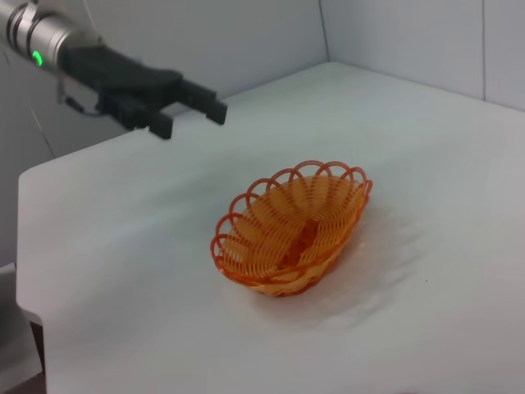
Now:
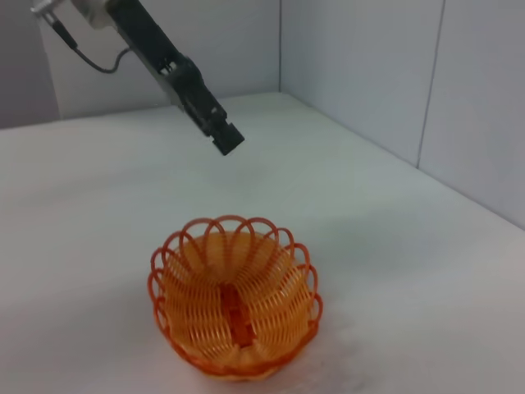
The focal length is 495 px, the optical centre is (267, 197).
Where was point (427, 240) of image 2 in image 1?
[508, 162]
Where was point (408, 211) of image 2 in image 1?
[483, 140]
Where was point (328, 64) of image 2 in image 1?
[374, 22]
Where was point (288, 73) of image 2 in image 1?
[335, 42]
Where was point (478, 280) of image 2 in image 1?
out of view
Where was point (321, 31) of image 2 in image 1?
out of view
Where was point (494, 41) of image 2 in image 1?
out of view
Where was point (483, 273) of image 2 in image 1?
out of view
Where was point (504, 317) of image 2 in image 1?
out of view
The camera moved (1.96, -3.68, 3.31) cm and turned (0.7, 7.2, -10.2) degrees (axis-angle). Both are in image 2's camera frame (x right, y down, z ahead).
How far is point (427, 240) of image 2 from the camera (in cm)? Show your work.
Same point in image 1: (508, 162)
Lens distortion: small
With the camera's turn undone = (508, 162) rotated by (-0.7, -7.2, 10.2) degrees = (437, 205)
Disparity in y = 205 - 240 = -35 px
Pixels from centre = 205 - 197 = 8 px
Depth = (focal length · move down - pixels from centre · move ahead) / disparity = (495 · (-3.68) - 8 · 3.31) / (-35) = (-1821.6 - 26.48) / (-35) = -1848.08 / (-35) = 52.8 cm
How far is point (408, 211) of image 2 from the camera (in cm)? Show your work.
Same point in image 1: (483, 140)
Lens distortion: small
With the camera's turn undone = (483, 140) rotated by (-0.7, -7.2, 10.2) degrees = (418, 181)
Disparity in y = 181 - 211 = -30 px
Pixels from centre = 181 - 197 = -16 px
Depth = (focal length · move down - pixels from centre · move ahead) / disparity = (495 · (-3.68) - (-16) · 3.31) / (-30) = (-1821.6 - (-52.96)) / (-30) = -1768.64 / (-30) = 59.0 cm
